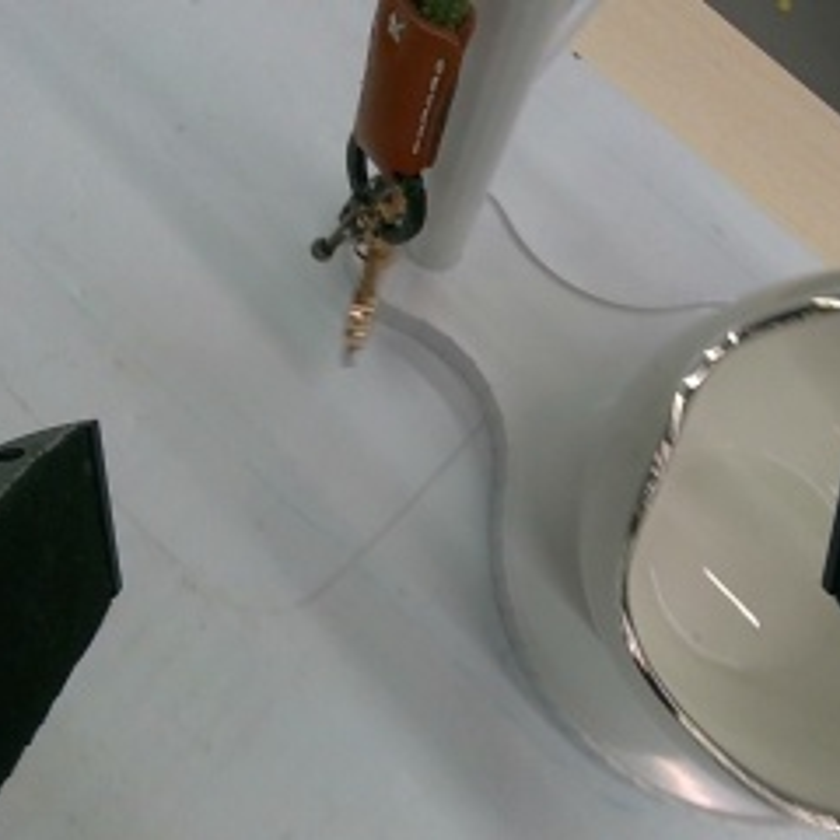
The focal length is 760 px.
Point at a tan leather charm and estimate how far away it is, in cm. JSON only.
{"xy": [418, 50], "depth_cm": 13.7}
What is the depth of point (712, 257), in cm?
28.1
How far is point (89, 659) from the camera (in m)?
0.226
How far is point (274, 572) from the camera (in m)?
0.238
